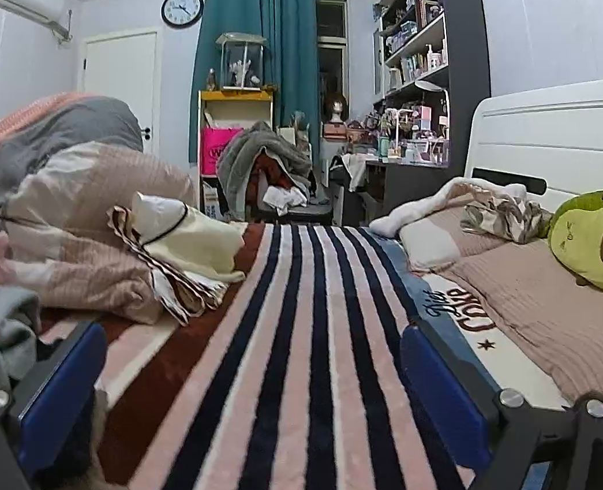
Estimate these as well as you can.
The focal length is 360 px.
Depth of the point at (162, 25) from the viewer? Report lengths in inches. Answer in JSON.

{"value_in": 107.0}

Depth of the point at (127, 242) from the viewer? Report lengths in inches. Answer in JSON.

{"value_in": 24.9}

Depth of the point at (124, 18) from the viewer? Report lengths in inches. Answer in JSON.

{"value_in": 104.6}

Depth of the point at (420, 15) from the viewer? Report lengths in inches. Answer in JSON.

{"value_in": 68.8}

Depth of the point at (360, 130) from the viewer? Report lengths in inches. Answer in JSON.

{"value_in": 115.9}

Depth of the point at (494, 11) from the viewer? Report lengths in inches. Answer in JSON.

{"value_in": 52.0}

